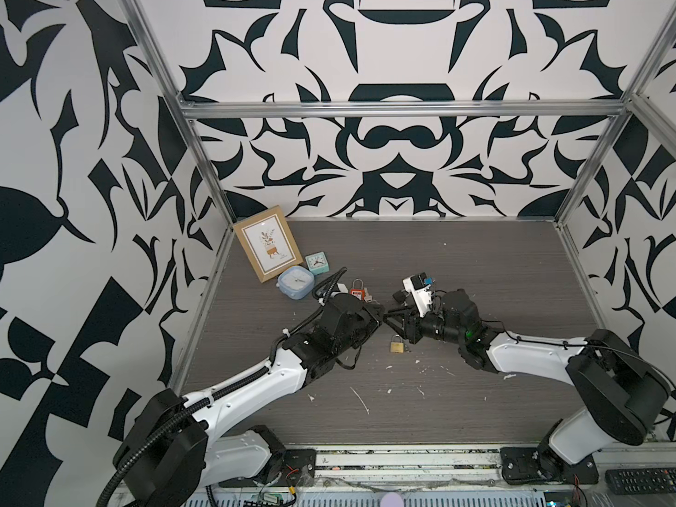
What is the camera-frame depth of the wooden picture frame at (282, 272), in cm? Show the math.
Actual size ≈ 13.8 cm
Edges: (261, 282), (303, 261)
Size in the image = √((303 − 261)² + (282 − 261)²) = 47 px
Focal length ≈ 350 px
Distance from the camera = focal length × actual size ÷ size in the image = 350 × 13.8 ÷ 47 = 102.8 cm
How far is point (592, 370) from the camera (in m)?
0.469
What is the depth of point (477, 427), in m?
0.816
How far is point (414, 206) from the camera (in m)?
1.256
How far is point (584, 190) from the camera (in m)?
1.159
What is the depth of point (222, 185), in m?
1.169
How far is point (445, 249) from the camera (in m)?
1.165
